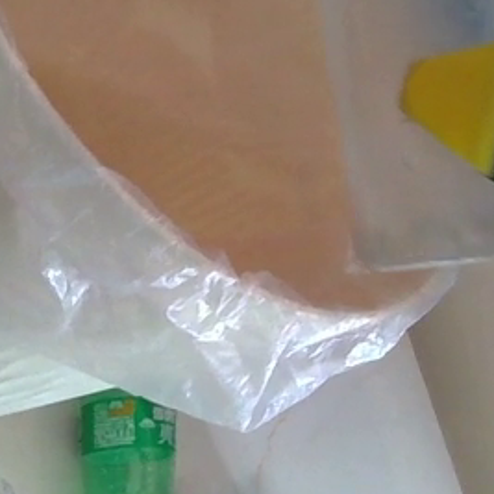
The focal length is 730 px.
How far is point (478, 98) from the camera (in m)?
0.182
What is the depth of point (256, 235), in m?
0.400
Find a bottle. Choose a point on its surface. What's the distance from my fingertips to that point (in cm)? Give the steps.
Where the fingertips would meet: at (190, 458), depth: about 9.4 cm
Bottle: at (126, 430), depth: about 44.6 cm
Forward = object depth - fingertip depth = 44.6 - 9.4 = 35.2 cm
Right of the fingertips: about -3.3 cm
Down from the fingertips: about 11.4 cm
Straight-line distance = sqrt(forward^2 + right^2 + down^2) = sqrt(35.2^2 + (-3.3)^2 + 11.4^2) = 37.1 cm
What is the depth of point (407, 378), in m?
0.773
